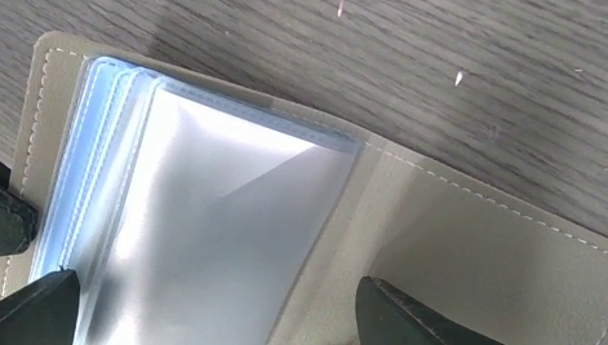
the point at [322, 235] depth estimate ... 0.160 m
farther of the point at [21, 100] and the point at [409, 101] ... the point at [21, 100]
the point at [172, 162] range from camera ... 0.127 m
